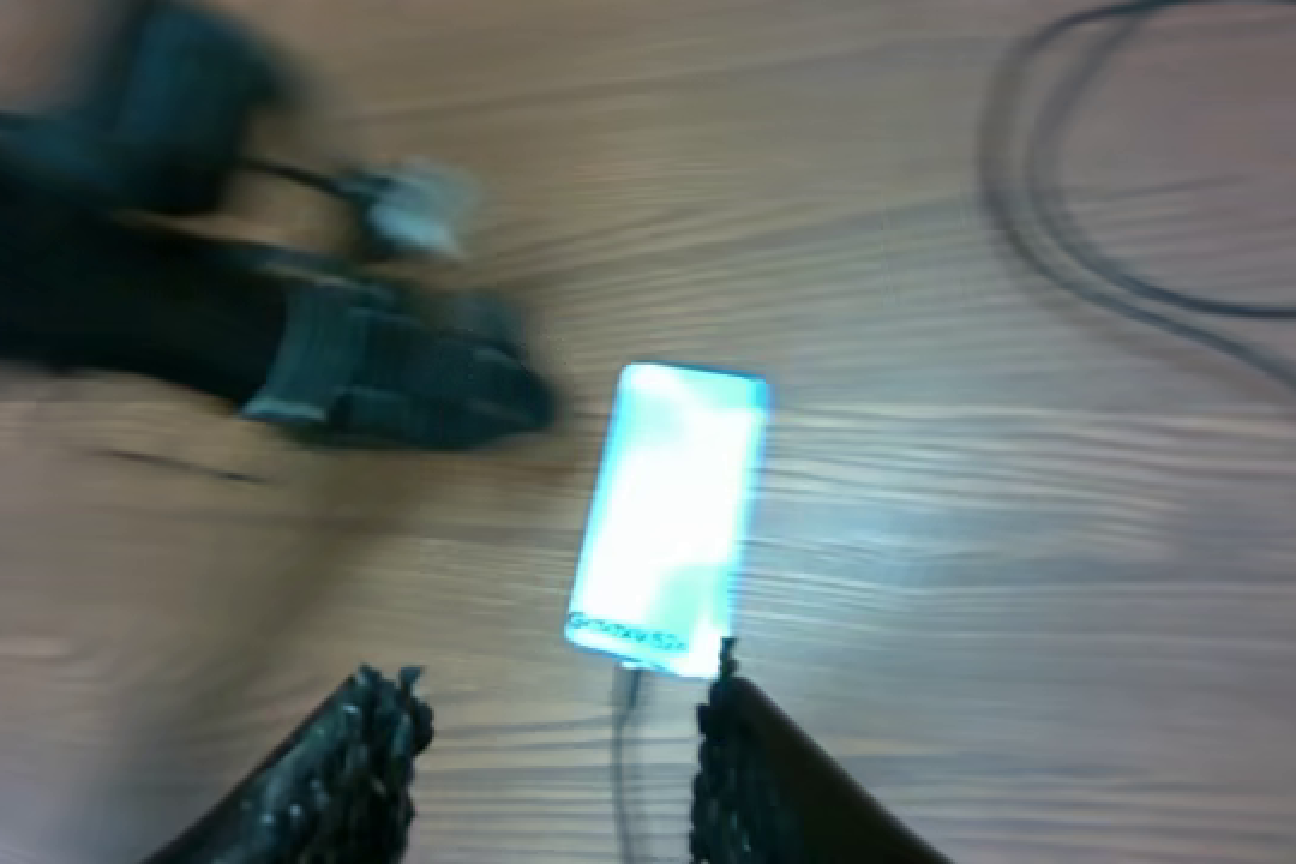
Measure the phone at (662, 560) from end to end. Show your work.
Real size ≈ 16.0 cm
Opposite edges: (639, 666), (704, 371)
Size in pixels = √((704 − 639)² + (666 − 371)²) = 302 px
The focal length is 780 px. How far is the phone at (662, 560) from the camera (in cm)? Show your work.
Distance = focal length × real size / size in pixels = 780 × 16.0 / 302 = 41.3 cm
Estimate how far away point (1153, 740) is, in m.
0.33
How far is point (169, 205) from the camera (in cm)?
26.0
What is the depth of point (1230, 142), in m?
0.38
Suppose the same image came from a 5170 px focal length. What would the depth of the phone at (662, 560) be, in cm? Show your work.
Distance = focal length × real size / size in pixels = 5170 × 16.0 / 302 = 273.9 cm
